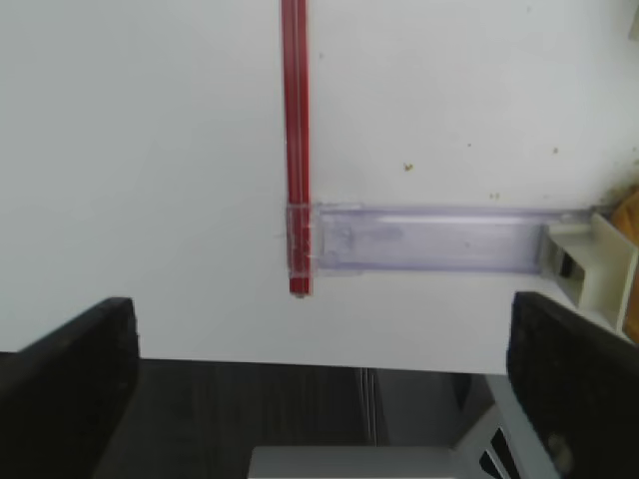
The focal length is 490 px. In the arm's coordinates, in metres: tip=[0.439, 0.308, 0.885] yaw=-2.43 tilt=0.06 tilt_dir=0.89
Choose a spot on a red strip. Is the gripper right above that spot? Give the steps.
Red strip: at (296, 129)
Where the gripper would land: (335, 180)
Offset right in the image: about -0.019 m
Offset up in the image: about 0.024 m
Image right, in the arm's axes = (cos(yaw), sin(yaw)) = (cos(-2.43), sin(-2.43)) = (-0.757, -0.653)
Image up, in the arm's axes = (-sin(yaw), cos(yaw)) = (0.653, -0.757)
Move = offset right * image right + offset up * image up = -0.019 * (-0.757, -0.653) + 0.024 * (0.653, -0.757) = (0.030, -0.006) m
Goal = tip + move = (0.439, 0.308) + (0.030, -0.006) = (0.469, 0.302) m
Distance to move = sqrt(0.030^2 + (-0.006)^2) = 0.031 m
Lined up (within 0.02 m)? 0.031 >= 0.02, so no
